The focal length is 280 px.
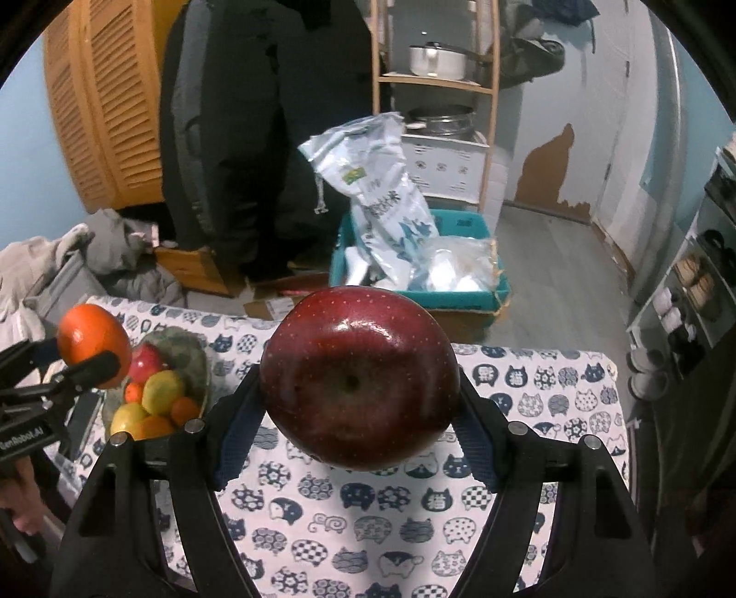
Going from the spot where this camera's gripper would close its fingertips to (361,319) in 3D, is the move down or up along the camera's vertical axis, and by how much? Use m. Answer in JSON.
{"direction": "up", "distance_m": 0.029}

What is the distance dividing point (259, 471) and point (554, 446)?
33.4cm

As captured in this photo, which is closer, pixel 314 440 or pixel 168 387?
pixel 314 440

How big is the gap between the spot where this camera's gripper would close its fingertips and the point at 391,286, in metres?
0.438

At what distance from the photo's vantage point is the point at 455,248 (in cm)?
51.5

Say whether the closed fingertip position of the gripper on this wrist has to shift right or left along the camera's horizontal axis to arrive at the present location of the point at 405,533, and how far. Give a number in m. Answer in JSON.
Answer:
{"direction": "right", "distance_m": 0.057}

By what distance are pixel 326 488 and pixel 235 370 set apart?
0.210 meters

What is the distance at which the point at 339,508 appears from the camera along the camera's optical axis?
0.880ft

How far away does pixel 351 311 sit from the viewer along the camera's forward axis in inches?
3.79

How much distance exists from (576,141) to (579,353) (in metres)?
1.409

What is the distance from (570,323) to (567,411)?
2.520 feet

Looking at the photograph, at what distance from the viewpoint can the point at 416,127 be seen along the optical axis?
0.653m

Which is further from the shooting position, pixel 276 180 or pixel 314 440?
pixel 276 180

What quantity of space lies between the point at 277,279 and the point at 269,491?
0.667 meters

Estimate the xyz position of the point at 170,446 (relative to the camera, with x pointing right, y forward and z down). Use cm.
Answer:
(-5.5, 6.2, 4.4)

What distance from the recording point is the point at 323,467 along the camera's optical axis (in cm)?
30.4

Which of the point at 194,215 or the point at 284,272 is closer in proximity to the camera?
the point at 194,215

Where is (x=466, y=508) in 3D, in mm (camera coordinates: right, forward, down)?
(135, 255, 257)

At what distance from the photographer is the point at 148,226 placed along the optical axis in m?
0.869

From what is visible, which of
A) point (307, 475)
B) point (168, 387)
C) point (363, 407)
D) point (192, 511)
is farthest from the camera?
point (168, 387)

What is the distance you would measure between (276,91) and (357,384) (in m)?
0.571

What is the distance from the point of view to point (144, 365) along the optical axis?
0.341m

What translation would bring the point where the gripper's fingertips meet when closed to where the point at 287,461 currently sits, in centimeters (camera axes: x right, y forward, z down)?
(-8.6, 17.4, 16.7)

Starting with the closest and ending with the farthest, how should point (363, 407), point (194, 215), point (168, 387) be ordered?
point (363, 407) → point (168, 387) → point (194, 215)

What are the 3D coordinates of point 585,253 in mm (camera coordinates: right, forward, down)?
(1226, 1139, -234)

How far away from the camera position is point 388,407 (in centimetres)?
8.9

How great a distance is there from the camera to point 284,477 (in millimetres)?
289
